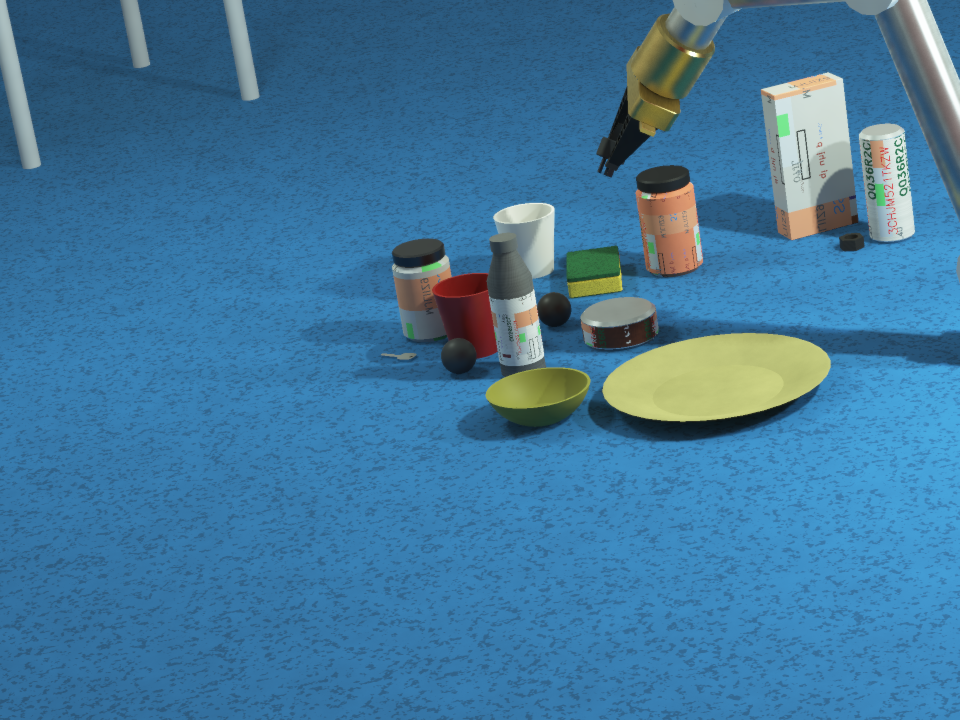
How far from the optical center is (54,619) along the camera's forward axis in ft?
8.954

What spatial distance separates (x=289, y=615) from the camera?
2.657 meters

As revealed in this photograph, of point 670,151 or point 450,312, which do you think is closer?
point 450,312

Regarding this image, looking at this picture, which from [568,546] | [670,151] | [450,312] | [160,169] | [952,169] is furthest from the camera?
[160,169]

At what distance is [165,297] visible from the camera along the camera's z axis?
3.592m

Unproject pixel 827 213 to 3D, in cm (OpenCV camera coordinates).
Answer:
(41.9, -17.6, 343.4)

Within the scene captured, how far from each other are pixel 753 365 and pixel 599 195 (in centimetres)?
70.5

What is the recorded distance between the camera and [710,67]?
13.808 ft

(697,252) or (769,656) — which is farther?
(697,252)

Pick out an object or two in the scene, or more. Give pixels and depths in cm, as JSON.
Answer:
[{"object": "box", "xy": [810, 155], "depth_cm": 340.4}, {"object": "jar", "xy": [668, 221], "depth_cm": 334.2}]

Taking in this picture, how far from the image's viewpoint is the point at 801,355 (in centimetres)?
303.2

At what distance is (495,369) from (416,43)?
153.6cm

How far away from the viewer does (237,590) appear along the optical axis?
8.947 ft

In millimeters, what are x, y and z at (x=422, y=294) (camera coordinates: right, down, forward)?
(-66, -75, 3265)

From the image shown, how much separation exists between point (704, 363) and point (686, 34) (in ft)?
1.195

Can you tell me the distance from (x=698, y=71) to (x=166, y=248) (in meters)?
0.927

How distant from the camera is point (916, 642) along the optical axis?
241.6 cm

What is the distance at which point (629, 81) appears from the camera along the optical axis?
3.204 metres
